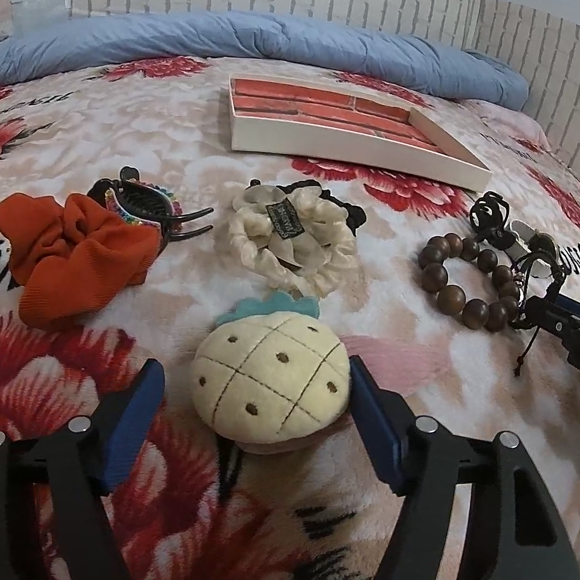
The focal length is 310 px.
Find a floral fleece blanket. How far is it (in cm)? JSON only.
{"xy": [219, 531], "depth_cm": 8.6}
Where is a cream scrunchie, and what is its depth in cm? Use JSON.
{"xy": [323, 253], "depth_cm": 16.4}
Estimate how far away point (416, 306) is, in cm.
17.5
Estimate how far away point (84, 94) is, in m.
0.42
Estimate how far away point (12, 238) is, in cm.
11.6
